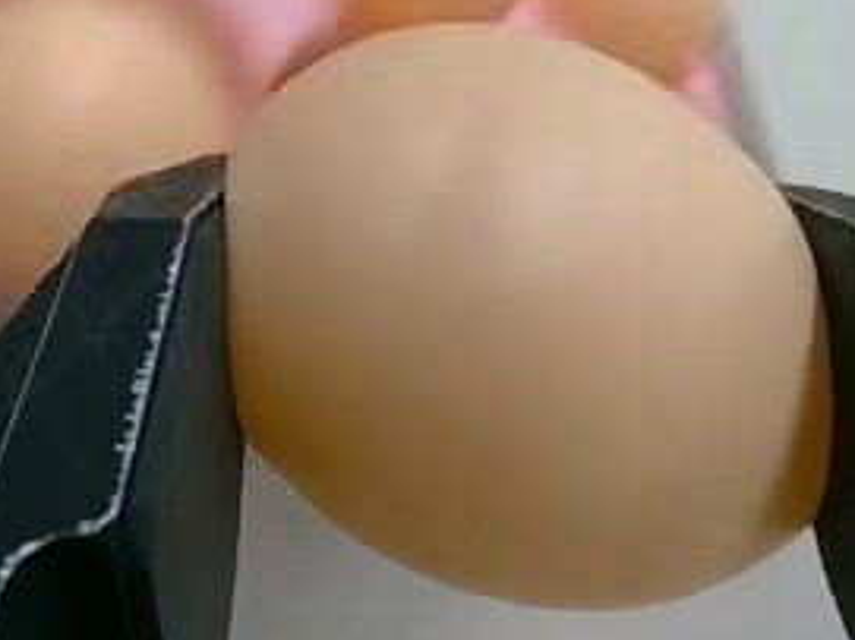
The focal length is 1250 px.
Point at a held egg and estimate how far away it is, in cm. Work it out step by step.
Location: (518, 313)
Edges: (231, 316), (821, 316)
Span in pixels = 821 − 231 = 590 px
Actual span ≈ 4.1 cm
Depth = focal length × actual span / span in pixels = 1250 × 4.1 / 590 = 8.7 cm
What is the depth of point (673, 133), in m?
0.09
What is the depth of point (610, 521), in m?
0.08
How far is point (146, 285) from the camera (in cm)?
7.4
